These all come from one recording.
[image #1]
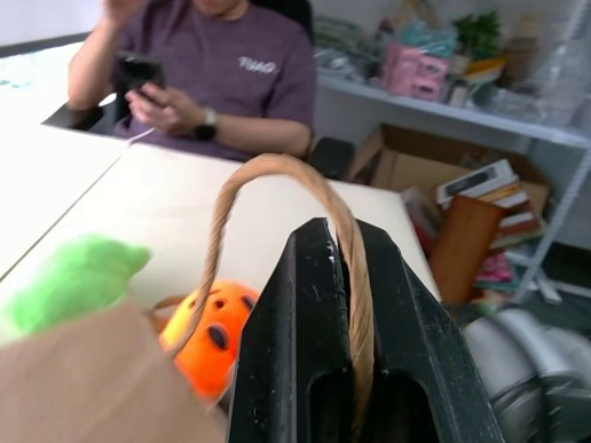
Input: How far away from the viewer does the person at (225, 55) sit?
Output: ~985 mm
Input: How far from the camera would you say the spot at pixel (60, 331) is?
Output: ~216 mm
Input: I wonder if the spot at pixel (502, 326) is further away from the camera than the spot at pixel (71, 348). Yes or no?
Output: Yes
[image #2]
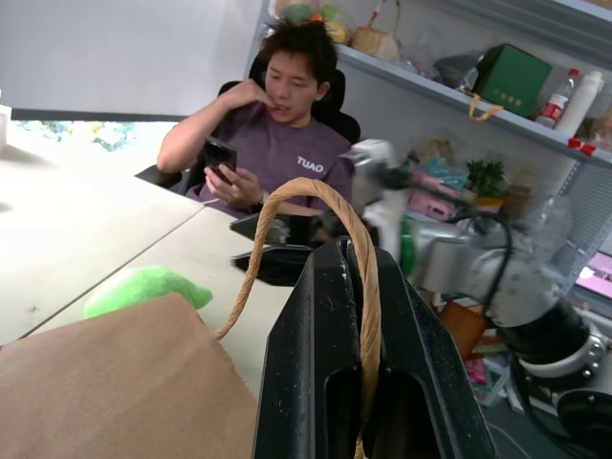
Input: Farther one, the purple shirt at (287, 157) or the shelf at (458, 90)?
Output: The shelf
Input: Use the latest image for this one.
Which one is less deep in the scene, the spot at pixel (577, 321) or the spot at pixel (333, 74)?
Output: The spot at pixel (577, 321)
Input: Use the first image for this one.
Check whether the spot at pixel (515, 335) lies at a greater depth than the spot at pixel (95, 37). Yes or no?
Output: No
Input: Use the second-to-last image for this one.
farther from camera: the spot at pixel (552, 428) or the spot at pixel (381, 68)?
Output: The spot at pixel (381, 68)
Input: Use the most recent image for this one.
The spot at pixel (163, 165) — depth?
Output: ~1012 mm
